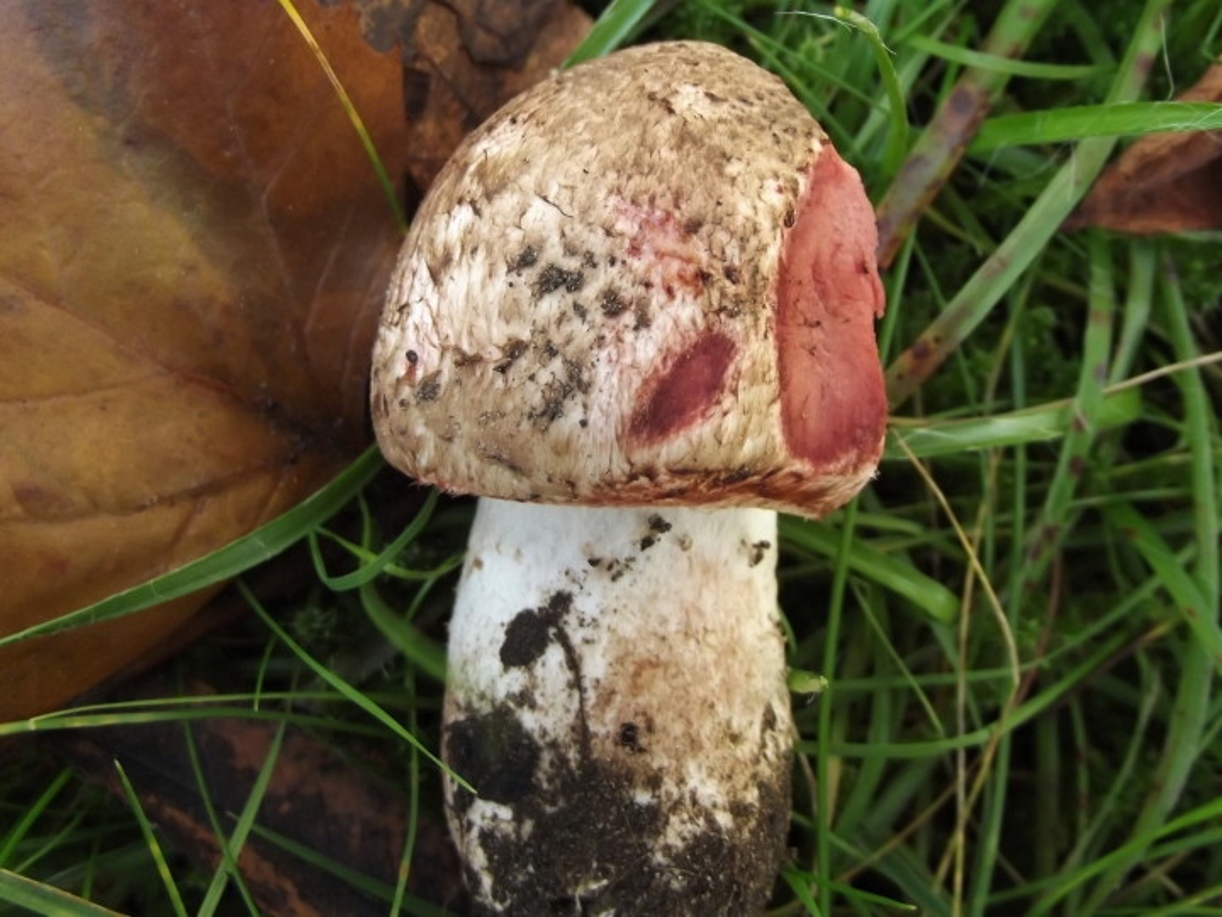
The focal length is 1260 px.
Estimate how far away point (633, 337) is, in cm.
13.1
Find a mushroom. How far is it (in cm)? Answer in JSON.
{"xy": [630, 464], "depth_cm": 13.1}
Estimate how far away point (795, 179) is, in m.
0.139
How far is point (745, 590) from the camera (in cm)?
15.9
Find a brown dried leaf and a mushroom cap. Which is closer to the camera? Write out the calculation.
Brown dried leaf: at (287, 807), depth ~ 16.9 cm
Mushroom cap: at (642, 298), depth ~ 13.2 cm
Comparison: 13.2 < 16.9
Closer: mushroom cap
